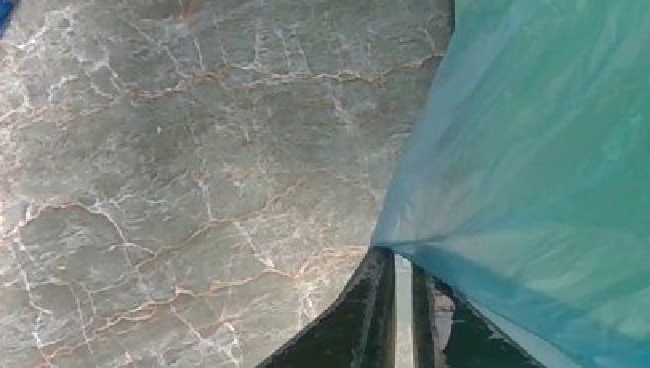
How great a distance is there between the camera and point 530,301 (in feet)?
0.699

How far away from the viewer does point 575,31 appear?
19.6cm

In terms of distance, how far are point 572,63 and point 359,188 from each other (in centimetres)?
7.4

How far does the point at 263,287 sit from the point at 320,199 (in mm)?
31

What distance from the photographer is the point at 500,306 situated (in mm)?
213

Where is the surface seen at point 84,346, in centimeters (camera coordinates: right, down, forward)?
(-6.5, 4.4, 19.8)

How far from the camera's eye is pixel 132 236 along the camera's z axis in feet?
0.631

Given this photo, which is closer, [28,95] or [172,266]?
[28,95]

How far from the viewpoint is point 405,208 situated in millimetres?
212

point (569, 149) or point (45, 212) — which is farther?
point (569, 149)

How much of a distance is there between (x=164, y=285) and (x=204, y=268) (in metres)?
0.012

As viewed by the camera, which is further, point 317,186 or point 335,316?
point 317,186

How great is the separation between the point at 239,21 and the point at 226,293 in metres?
0.078

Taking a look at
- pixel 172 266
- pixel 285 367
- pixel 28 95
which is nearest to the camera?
pixel 285 367

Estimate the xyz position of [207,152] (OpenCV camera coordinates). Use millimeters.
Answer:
(-31, -8, 191)

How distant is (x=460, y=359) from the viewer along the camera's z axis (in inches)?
3.32

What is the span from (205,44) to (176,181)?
3.7cm

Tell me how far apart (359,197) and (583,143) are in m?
0.071

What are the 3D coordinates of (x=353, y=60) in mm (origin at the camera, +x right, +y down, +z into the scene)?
(8, -35, 194)

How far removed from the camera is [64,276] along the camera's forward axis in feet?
0.625

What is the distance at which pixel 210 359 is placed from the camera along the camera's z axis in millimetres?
211

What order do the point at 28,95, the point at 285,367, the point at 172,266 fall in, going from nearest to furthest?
the point at 285,367 < the point at 28,95 < the point at 172,266

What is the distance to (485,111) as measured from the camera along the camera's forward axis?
0.664 feet
